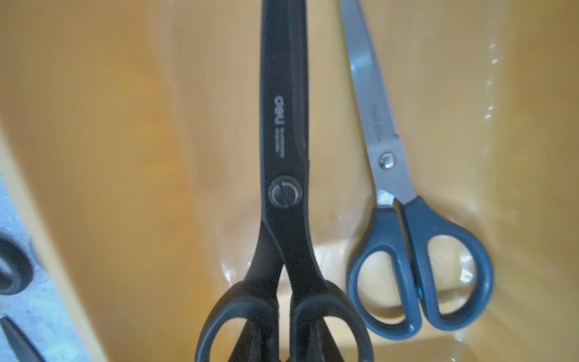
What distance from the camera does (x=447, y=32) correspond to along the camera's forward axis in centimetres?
9.8

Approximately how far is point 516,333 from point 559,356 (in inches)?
0.65

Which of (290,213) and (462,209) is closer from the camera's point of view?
(290,213)

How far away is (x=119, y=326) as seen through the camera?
7.6 cm

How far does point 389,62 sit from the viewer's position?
4.02 inches

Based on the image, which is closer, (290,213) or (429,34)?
(290,213)

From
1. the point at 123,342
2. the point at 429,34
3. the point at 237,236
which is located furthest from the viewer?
the point at 237,236

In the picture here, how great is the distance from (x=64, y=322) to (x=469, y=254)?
262 millimetres

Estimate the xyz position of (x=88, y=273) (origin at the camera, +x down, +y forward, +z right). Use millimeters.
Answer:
(26, 69, -62)

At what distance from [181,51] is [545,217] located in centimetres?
17.2

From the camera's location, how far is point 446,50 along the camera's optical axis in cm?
9.9

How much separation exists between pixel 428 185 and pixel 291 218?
7.8 cm

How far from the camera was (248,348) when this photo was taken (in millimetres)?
71

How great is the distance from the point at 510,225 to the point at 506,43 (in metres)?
0.07

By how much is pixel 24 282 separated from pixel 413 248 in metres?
0.23

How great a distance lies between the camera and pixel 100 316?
7.1 cm

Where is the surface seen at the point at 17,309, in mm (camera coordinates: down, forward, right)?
(84, 157, -191)

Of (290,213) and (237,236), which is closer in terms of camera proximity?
(290,213)

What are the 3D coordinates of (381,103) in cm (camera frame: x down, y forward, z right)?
(-3.1, 10.2, 4.0)

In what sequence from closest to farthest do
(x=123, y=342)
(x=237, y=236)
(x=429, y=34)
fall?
(x=123, y=342) → (x=429, y=34) → (x=237, y=236)

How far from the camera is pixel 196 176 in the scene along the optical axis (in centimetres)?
12.2

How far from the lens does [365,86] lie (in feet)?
0.33

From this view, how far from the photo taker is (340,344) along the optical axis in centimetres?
13.9
